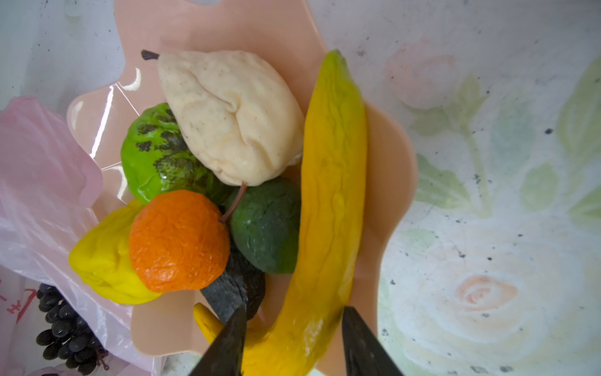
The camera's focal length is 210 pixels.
To line up the gripper with the green knobbly fruit at [161, 167], which way, left or right, should the green knobbly fruit at [161, 167] be moved in the camera's view?
[a] right [b] left
Answer:
[a]
Sharing only one half of the picture, left or right, which half would mostly show the peach bowl at [167, 329]?
[a] right [b] left
Answer:
[b]
To slide the peach bowl at [167, 329] toward the centre of the photo, which side of it should you push on, left or right?
[a] right [b] left
Answer:
[b]
